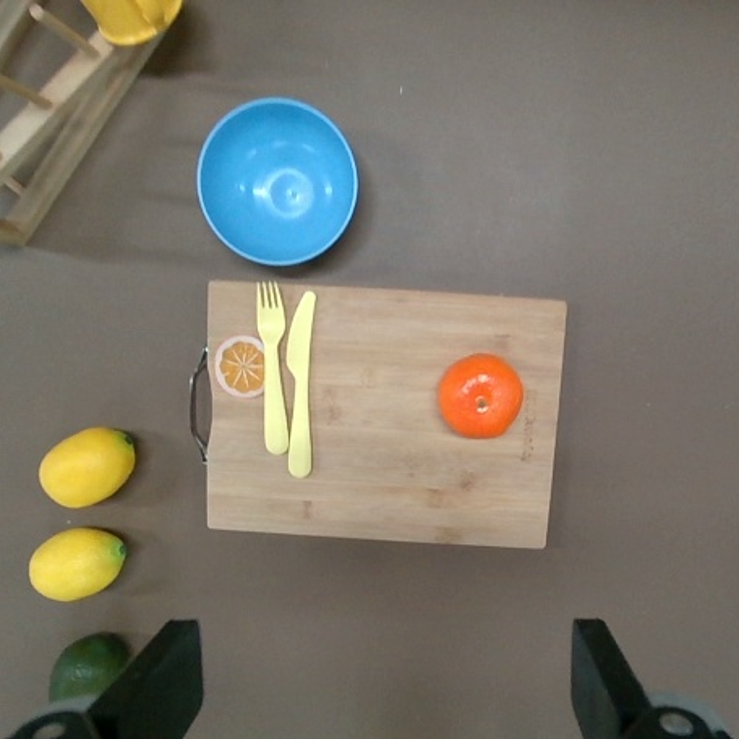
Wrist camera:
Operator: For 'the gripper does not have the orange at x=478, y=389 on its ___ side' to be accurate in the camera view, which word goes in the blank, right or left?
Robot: left
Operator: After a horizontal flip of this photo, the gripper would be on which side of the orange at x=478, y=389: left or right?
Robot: right
